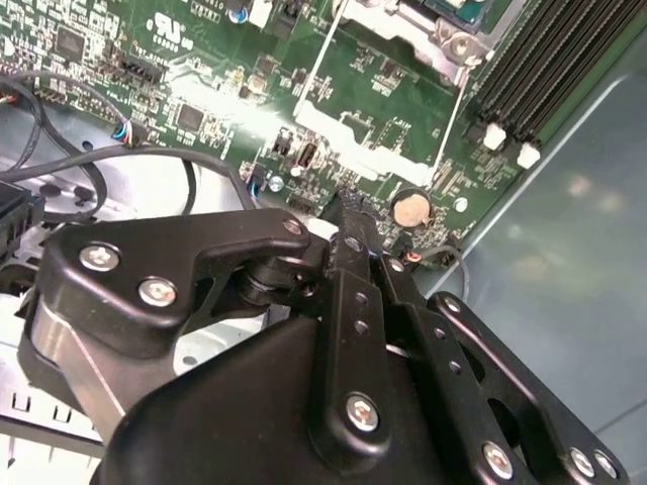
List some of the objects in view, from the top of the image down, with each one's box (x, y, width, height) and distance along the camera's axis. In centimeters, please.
- green motherboard: [0, 0, 543, 250]; 18.6 cm
- black memory slot: [528, 0, 118, 134]; 16.7 cm
- black memory slot: [516, 0, 106, 132]; 17.0 cm
- black memory slot: [476, 0, 86, 108]; 17.8 cm
- black memory slot: [499, 0, 105, 125]; 17.4 cm
- black cable: [4, 70, 126, 54]; 17.3 cm
- black cable: [0, 76, 42, 95]; 19.3 cm
- black cable: [40, 104, 68, 119]; 19.8 cm
- black cable: [181, 160, 16, 55]; 21.4 cm
- black cable: [417, 245, 53, 56]; 21.6 cm

